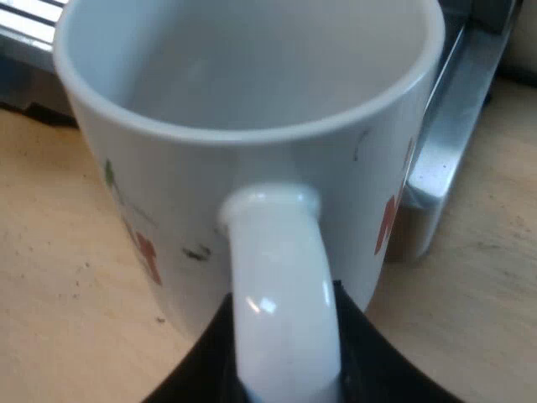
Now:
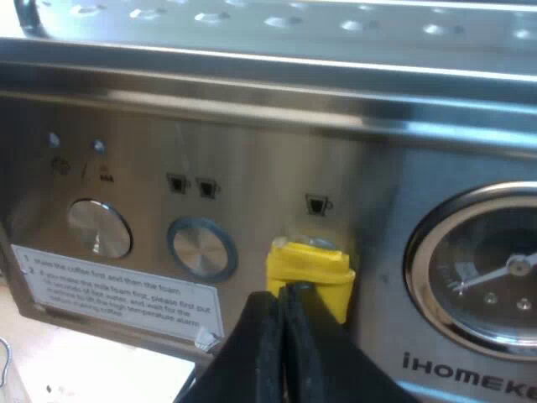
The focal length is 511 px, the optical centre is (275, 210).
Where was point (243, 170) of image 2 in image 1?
out of view
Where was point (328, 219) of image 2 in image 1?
out of view
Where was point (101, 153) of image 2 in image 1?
out of view
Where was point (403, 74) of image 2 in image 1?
out of view
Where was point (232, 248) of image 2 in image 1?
out of view
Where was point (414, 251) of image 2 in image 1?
out of view
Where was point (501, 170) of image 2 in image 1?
out of view
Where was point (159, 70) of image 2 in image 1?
out of view
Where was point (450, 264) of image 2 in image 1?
out of view
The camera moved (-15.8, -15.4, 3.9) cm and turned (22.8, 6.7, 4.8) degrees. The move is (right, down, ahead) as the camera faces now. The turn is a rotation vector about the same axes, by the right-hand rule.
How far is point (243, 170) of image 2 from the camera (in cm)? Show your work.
Match in image 1: out of view, so can't triangulate
Depth ≈ 12.4 cm
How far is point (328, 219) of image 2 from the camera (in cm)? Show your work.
Match in image 1: out of view, so can't triangulate
Depth ≈ 12.4 cm
